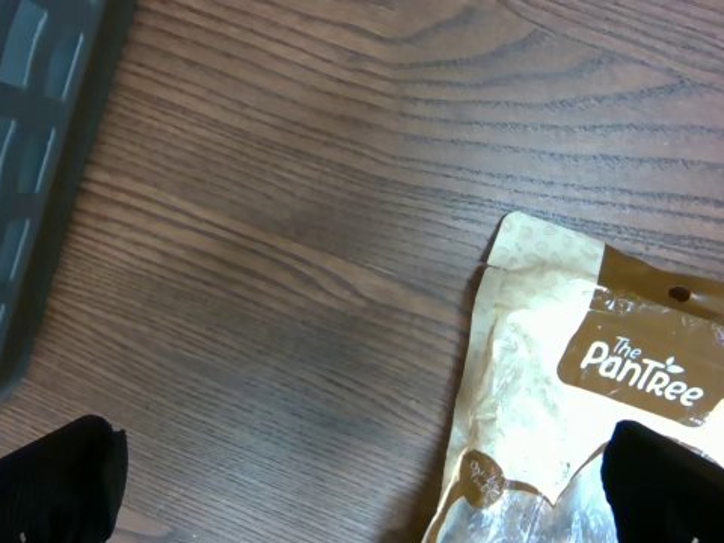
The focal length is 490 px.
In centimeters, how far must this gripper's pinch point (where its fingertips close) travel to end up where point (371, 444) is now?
14.8

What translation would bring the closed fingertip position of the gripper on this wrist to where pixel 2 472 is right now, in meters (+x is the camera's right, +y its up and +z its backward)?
(-0.047, 0.006, 0.028)

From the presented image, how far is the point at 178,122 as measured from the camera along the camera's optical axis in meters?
0.223

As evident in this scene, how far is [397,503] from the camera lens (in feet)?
0.779

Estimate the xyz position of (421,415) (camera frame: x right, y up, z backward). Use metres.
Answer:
(0.028, -0.068, -0.231)

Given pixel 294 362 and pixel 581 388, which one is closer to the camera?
pixel 581 388

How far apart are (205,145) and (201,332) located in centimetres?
8.8

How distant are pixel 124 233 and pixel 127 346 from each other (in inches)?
2.19

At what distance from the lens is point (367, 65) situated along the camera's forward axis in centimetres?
21.5

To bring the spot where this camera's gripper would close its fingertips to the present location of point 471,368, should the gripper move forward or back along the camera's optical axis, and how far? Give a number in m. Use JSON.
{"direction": "forward", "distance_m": 0.116}

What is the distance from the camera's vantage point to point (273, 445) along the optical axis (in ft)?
0.784

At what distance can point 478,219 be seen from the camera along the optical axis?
0.718 feet

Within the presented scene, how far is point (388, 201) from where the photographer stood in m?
0.221

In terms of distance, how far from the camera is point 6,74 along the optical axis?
0.146 metres

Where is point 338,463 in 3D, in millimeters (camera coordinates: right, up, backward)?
(-12, -94, -238)

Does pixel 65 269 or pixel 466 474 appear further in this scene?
pixel 65 269

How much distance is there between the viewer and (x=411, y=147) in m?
0.217

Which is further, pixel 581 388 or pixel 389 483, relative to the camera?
pixel 389 483

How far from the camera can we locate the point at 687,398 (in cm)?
20.7

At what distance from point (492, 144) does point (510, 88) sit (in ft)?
0.081

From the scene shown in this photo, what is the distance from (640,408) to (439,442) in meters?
0.088

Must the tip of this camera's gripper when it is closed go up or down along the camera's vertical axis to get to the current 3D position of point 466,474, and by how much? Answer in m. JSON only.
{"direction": "down", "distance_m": 0.051}

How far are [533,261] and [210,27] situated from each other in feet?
0.577

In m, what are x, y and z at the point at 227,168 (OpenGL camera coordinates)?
(-0.062, 0.048, -0.224)

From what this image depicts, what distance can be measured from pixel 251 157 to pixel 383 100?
0.213ft
